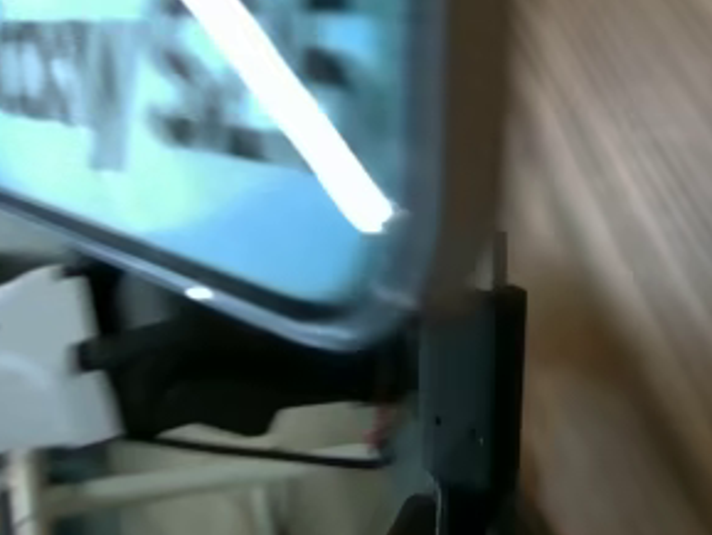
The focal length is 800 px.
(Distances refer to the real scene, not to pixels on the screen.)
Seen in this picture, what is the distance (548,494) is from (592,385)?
0.192ft

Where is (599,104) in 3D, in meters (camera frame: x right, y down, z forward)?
(0.101, -0.067, 0.317)

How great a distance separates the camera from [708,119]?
0.271 m

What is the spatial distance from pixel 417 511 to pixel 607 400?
0.253 metres

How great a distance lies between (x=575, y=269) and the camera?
332 millimetres

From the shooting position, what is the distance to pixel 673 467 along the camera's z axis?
288mm

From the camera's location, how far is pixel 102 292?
34.9 cm

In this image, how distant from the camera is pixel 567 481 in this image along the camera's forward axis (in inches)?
13.32

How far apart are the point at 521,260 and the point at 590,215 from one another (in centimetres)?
4.8

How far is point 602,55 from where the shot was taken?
0.315 metres

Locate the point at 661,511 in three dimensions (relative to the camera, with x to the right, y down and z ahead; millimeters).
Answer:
(116, 93, 294)

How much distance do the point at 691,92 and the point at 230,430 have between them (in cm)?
24.1

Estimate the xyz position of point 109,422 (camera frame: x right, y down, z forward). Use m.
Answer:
(-0.097, 0.062, 0.340)

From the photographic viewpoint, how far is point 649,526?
300 mm

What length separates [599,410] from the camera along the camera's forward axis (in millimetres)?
321

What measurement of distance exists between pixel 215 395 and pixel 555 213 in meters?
0.166

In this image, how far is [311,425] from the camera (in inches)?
16.48
